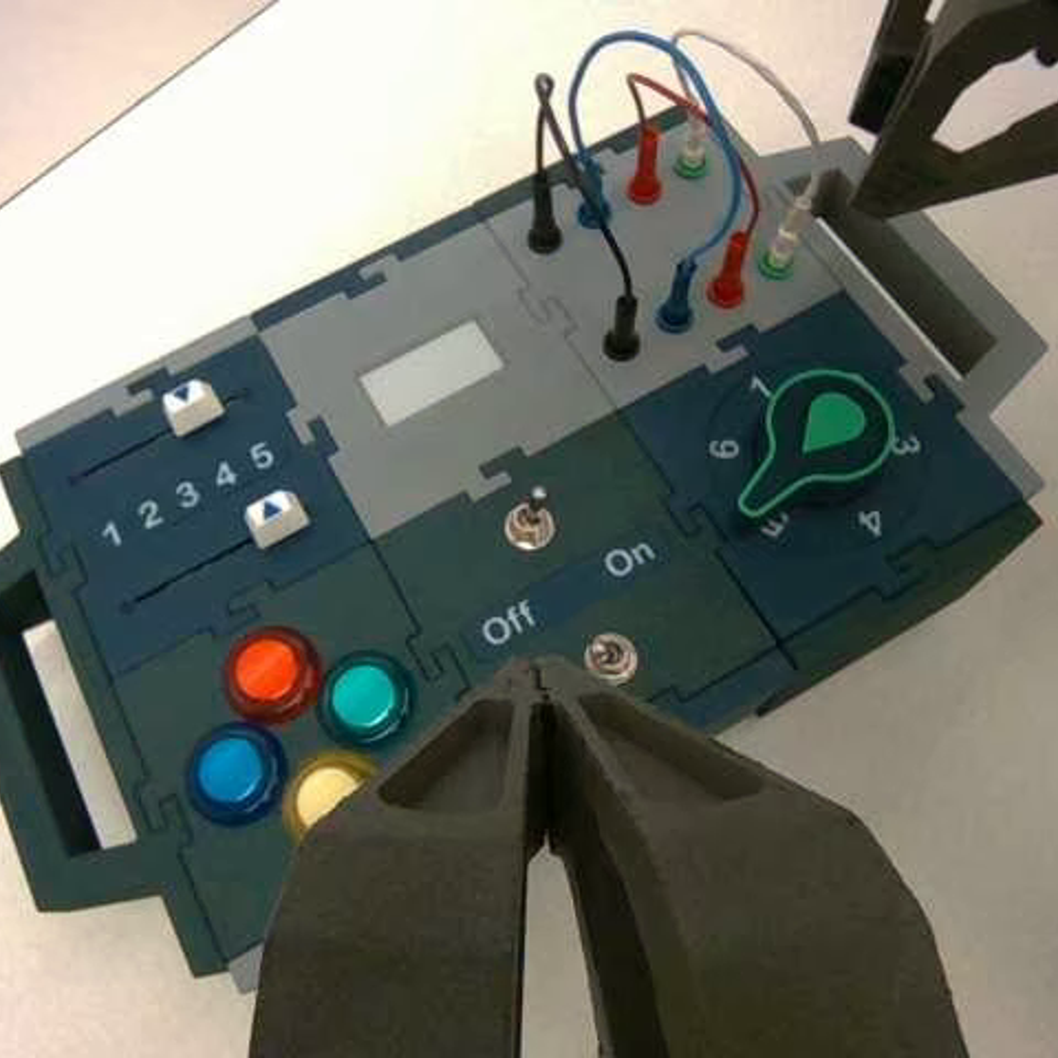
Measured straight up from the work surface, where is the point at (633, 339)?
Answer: Roughly 90 mm
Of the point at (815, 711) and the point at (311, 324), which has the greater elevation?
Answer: The point at (311, 324)
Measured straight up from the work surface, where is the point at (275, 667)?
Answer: Roughly 91 mm
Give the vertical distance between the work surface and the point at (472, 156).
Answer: Roughly 0 mm
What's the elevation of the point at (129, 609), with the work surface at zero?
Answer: Roughly 84 mm
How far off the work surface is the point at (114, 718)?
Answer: Roughly 83 mm
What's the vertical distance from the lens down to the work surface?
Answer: Roughly 393 mm
